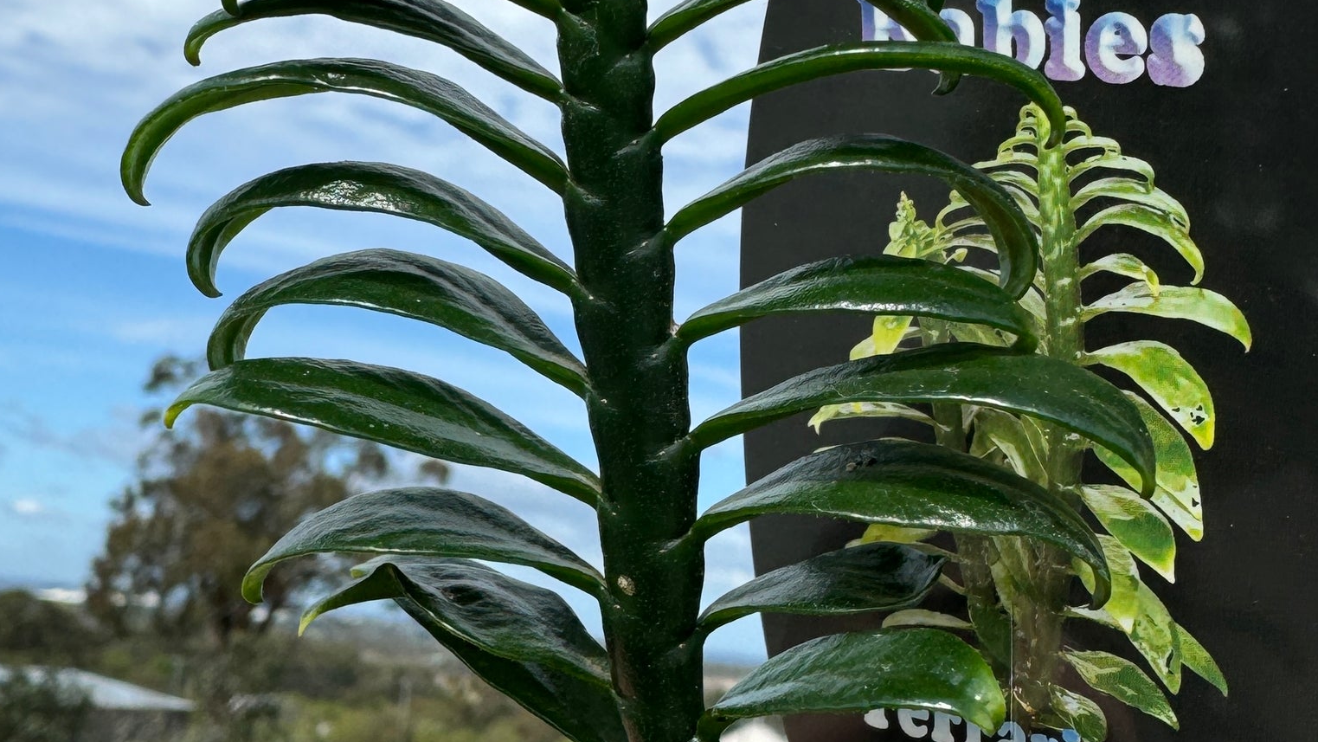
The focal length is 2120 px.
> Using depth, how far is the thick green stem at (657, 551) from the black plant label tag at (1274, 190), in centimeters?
6.0 centimeters
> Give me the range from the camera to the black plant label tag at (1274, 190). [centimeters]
17.3 centimeters
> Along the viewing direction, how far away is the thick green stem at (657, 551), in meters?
0.155 meters
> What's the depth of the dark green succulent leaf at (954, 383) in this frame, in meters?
0.143 meters
